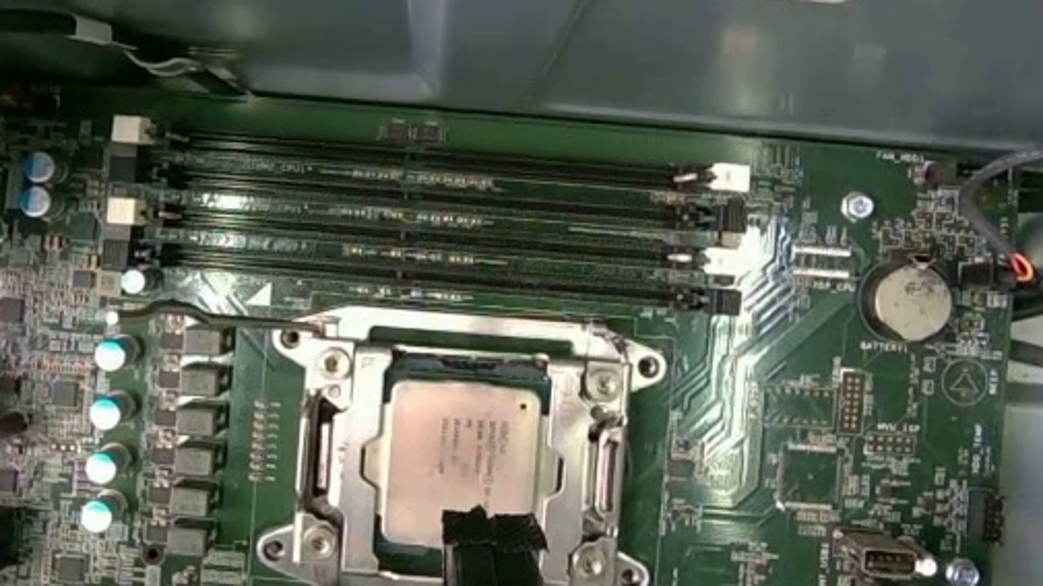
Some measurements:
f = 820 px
[INFO] distance from the round coin battery at pixel (909, 298) to the green motherboard at pixel (814, 407) (mm): 37
[INFO] the round coin battery width estimate (mm): 23
[INFO] the green motherboard z distance from camera (mm): 215
[INFO] the cpu cover depth from viewpoint (mm): 213
